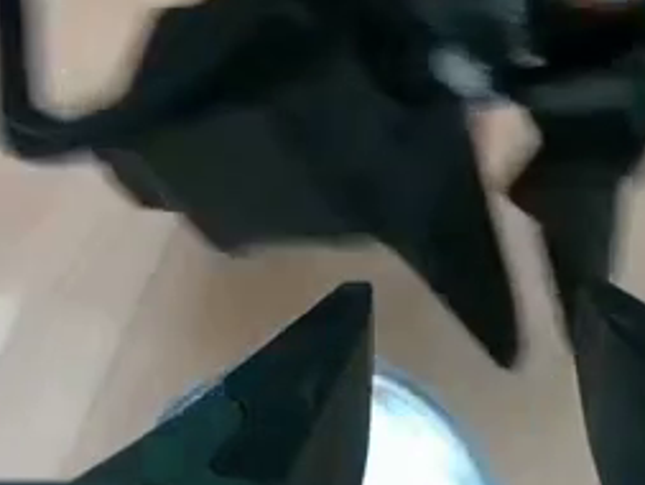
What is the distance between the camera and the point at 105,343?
0.857 ft

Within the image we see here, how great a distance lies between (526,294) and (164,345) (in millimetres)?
116

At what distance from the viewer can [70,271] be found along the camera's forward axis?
0.897 feet

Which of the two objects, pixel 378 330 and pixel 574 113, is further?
pixel 378 330

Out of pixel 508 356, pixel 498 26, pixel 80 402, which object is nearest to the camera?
pixel 498 26

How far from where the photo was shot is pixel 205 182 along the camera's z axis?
137 mm

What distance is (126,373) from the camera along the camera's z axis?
0.842 feet

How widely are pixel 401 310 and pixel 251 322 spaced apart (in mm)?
48

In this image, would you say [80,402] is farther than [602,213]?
Yes

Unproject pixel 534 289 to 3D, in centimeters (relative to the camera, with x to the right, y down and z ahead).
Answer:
(7.0, 1.5, 27.0)

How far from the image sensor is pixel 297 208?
136 millimetres

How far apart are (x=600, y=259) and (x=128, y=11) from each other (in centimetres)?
21.9

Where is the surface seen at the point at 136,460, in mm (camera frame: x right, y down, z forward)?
(-14, 16, 64)

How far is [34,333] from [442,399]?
0.126 meters

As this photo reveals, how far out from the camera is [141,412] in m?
0.251

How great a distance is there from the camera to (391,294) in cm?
26.9

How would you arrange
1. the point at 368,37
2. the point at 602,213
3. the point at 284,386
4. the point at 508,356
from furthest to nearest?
the point at 508,356 → the point at 602,213 → the point at 368,37 → the point at 284,386

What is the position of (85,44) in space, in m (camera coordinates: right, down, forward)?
(-0.090, -0.076, 0.320)

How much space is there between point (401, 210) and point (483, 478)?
0.436ft

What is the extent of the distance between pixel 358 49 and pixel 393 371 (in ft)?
0.498

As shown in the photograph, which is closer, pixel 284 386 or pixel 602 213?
pixel 284 386

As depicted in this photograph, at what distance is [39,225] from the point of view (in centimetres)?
28.1

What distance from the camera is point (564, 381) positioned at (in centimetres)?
25.5
